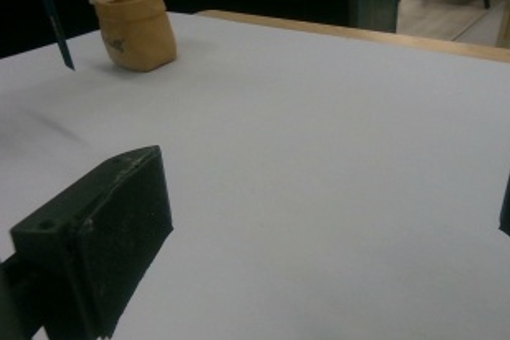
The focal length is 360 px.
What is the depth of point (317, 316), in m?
0.17
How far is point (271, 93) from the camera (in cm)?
35.1
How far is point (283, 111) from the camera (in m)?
0.32
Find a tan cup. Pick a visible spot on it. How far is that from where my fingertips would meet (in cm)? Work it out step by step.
Where the fingertips would meet: pixel (338, 190), depth: about 11.2 cm
Tan cup: pixel (134, 20), depth: about 38.7 cm
Forward = object depth - fingertip depth = 38.7 - 11.2 = 27.5 cm
Right of the fingertips: about -19.9 cm
Down from the fingertips: about -16.8 cm
Distance = sqrt(forward^2 + right^2 + down^2) = sqrt(27.5^2 + (-19.9)^2 + (-16.8)^2) = 37.9 cm
